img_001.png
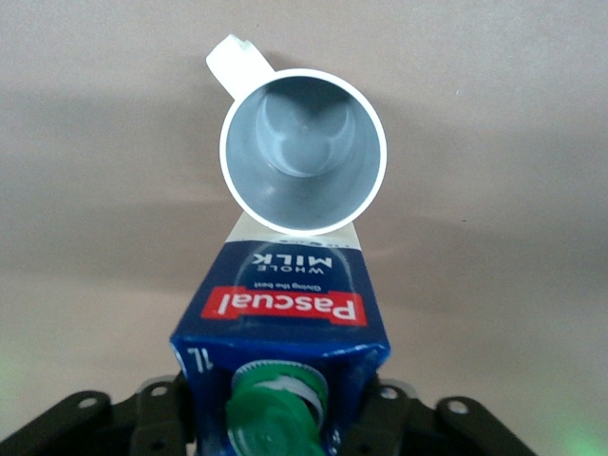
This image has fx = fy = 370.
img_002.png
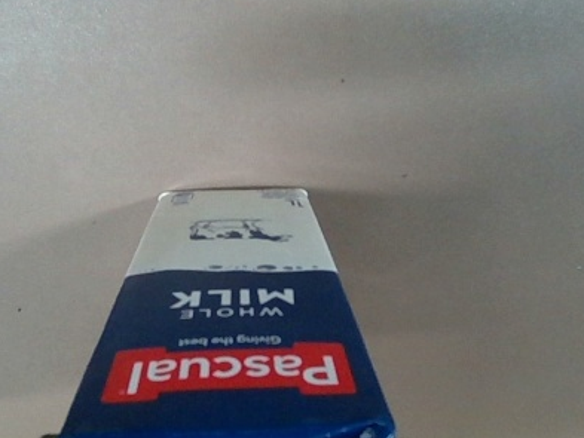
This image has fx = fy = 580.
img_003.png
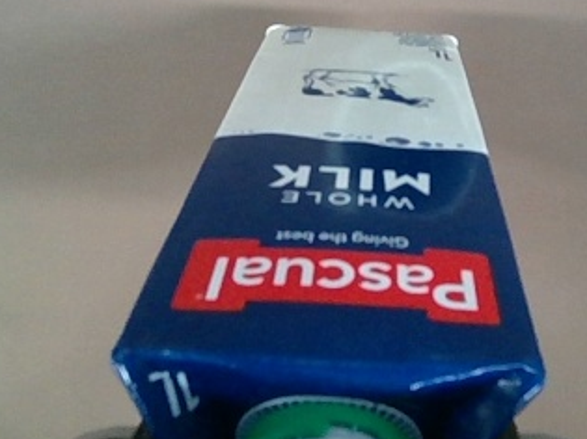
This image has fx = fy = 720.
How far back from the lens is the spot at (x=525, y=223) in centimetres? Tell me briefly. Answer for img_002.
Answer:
Maybe 31.5 cm.
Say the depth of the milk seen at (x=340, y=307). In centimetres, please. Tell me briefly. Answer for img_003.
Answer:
Estimated at 11.9 cm.
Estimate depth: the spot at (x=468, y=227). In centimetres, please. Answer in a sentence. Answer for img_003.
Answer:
I'd say 13.9 cm.
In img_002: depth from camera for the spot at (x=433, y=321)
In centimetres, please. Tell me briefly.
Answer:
Somewhere near 32.8 cm.
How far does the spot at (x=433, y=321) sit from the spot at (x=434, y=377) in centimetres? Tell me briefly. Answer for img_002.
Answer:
~3.8 cm
